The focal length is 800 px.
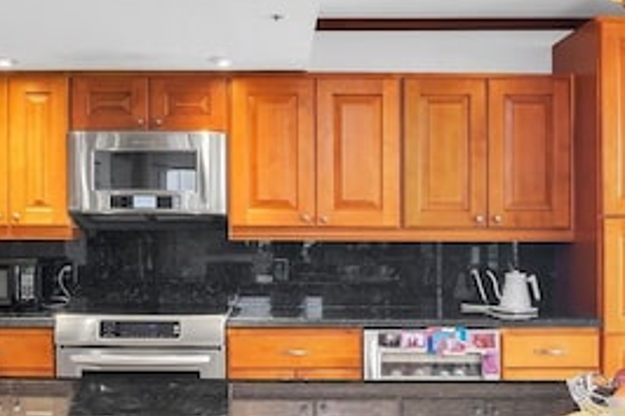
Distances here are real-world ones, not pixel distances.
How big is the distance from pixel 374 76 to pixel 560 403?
2.45m

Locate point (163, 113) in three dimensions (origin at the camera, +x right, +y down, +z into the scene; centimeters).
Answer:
(-74, -46, 394)

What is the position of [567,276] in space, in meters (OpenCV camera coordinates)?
(1.29, 0.35, 4.06)

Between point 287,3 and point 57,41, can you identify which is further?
point 57,41

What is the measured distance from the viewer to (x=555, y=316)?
3.96m

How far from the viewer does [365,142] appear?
3955 millimetres

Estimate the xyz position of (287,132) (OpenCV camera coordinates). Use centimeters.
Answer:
(-12, -37, 394)

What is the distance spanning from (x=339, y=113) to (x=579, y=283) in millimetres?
1421

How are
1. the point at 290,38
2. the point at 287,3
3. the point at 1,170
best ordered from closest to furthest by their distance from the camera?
the point at 287,3 → the point at 290,38 → the point at 1,170

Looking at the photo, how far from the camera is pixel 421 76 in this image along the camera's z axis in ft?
13.0

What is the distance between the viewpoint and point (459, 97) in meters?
3.97

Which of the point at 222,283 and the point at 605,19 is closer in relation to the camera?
the point at 605,19

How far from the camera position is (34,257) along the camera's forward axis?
4161 millimetres

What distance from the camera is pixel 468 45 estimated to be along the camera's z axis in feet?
13.5

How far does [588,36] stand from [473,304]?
4.69 ft

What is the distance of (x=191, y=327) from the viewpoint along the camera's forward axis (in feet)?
11.8

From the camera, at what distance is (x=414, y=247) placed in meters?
4.25

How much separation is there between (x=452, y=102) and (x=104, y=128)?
1719mm

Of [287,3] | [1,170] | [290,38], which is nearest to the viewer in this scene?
[287,3]

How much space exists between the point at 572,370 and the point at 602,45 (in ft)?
4.75

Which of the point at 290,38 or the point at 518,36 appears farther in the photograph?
the point at 518,36

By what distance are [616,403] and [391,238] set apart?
259 cm

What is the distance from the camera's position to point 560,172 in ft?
13.0
